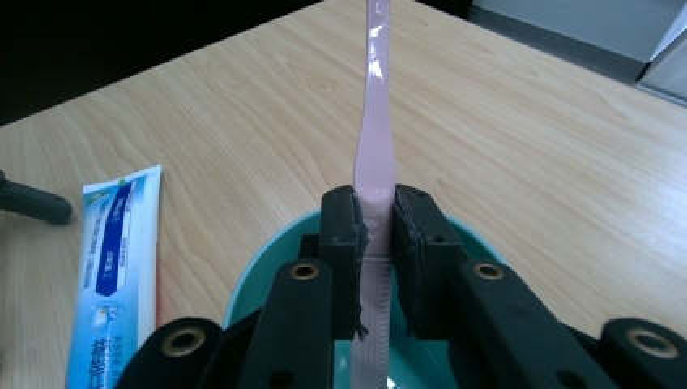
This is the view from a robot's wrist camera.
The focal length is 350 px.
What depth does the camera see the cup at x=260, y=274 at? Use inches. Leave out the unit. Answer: 4.1
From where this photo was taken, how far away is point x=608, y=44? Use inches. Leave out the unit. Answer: 49.8
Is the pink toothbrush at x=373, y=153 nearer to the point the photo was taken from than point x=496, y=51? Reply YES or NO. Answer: YES
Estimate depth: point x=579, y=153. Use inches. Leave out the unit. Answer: 10.5
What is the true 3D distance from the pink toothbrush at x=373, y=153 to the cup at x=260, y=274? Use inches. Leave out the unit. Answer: 1.9
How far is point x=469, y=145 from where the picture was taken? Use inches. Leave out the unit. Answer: 11.0
